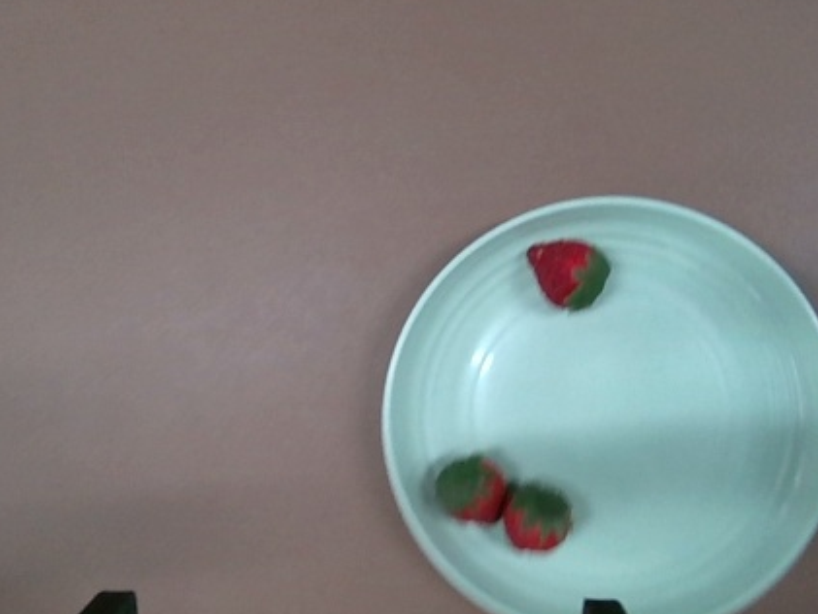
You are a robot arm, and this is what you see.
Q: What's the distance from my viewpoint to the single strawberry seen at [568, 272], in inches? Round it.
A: 13 in
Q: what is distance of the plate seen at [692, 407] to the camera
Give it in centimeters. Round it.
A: 35 cm
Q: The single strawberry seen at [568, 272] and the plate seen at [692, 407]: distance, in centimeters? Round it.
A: 9 cm
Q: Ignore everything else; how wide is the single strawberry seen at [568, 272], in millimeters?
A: 32 mm
